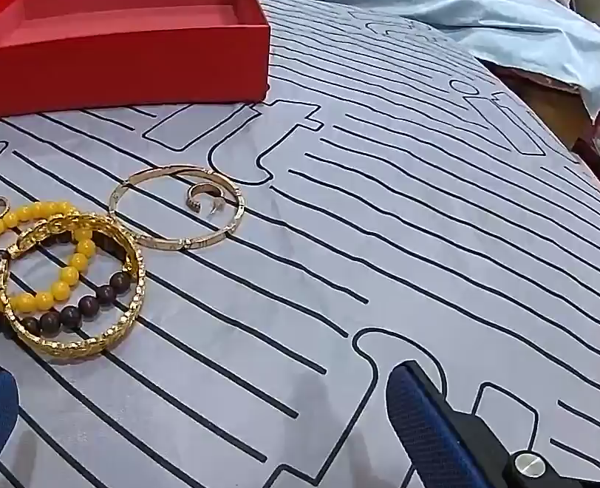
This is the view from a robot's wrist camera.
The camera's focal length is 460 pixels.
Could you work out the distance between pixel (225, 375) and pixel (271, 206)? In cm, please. around 8.9 cm
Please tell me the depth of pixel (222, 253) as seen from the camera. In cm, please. around 18.7 cm
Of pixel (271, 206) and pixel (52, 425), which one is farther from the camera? pixel (271, 206)
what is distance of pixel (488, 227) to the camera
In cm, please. around 22.0 cm
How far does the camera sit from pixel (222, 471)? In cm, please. around 12.3 cm
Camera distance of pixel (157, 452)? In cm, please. around 12.4 cm
